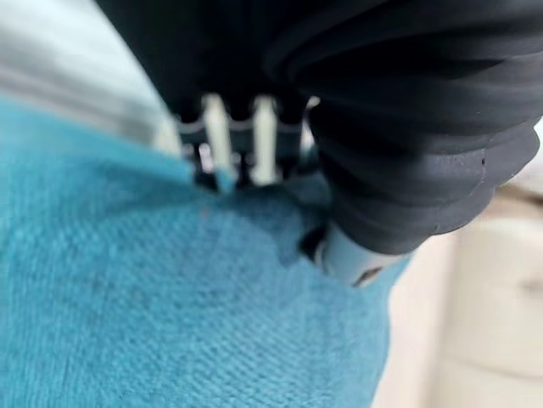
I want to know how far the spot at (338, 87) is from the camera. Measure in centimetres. 6.1 cm
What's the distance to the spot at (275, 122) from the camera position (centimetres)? 11.6 cm
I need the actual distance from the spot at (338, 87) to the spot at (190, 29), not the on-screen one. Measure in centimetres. 4.6 cm
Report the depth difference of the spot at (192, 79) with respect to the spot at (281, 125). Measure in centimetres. -2.0 cm
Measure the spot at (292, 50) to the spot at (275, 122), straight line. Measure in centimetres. 5.6 cm
